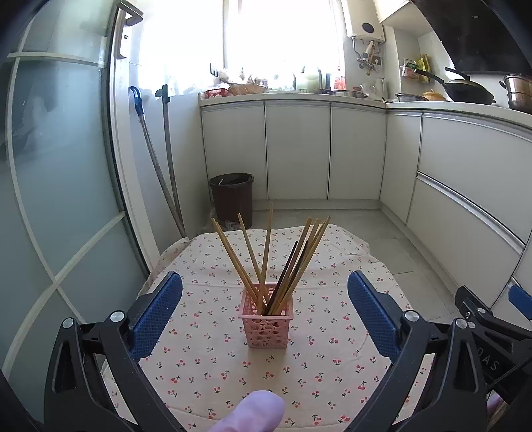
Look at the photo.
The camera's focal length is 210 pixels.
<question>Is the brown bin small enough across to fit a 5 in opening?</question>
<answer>No.</answer>
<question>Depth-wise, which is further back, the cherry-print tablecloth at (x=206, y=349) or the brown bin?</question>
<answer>The brown bin.</answer>
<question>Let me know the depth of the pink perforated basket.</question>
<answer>Approx. 10.7 in.</answer>
